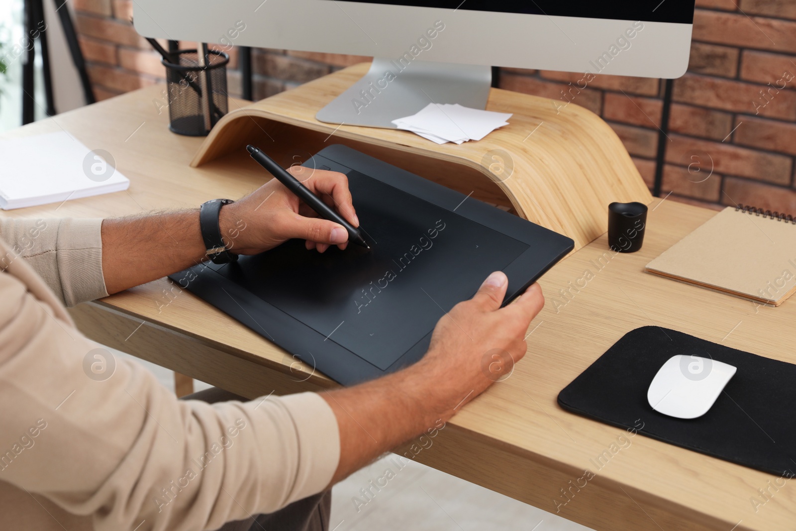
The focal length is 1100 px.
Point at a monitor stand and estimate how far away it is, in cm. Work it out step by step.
Pixel: (406, 91)
Edges: (315, 115), (490, 75)
Span in the image = √((490 - 315)² + (115 - 75)²) = 180 px
Physical span ≈ 21.3 cm
Depth = focal length × physical span / span in the image = 1100 × 21.3 / 180 = 130.2 cm
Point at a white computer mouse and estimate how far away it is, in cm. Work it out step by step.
Pixel: (688, 385)
Edges: (648, 401), (734, 367)
Span in the image = √((734 - 648)² + (401 - 367)²) = 92 px
Physical span ≈ 7.6 cm
Depth = focal length × physical span / span in the image = 1100 × 7.6 / 92 = 90.9 cm
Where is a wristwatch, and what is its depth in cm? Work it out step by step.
Pixel: (214, 232)
Edges: (209, 200), (220, 263)
Span in the image = √((220 - 209)² + (263 - 200)²) = 64 px
Physical span ≈ 6.3 cm
Depth = focal length × physical span / span in the image = 1100 × 6.3 / 64 = 108.3 cm
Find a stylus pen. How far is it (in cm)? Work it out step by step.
Pixel: (306, 195)
Edges: (248, 146), (368, 248)
Span in the image = √((368 - 248)² + (248 - 146)²) = 157 px
Physical span ≈ 15.6 cm
Depth = focal length × physical span / span in the image = 1100 × 15.6 / 157 = 109.3 cm
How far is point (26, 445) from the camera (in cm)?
77.4
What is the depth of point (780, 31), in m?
1.493
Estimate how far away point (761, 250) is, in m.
1.137
